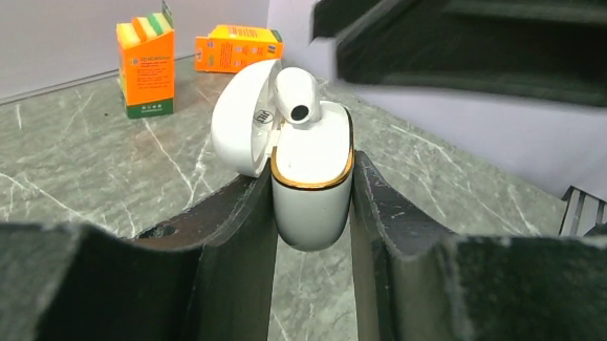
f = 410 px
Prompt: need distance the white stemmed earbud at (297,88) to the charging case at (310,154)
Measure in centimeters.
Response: 2 cm

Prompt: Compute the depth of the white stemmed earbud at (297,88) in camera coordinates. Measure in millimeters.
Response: 128 mm

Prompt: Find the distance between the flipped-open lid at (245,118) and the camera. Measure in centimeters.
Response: 10 cm

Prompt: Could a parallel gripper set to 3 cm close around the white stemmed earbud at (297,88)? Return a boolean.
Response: True

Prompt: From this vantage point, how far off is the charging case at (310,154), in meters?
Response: 0.12 m

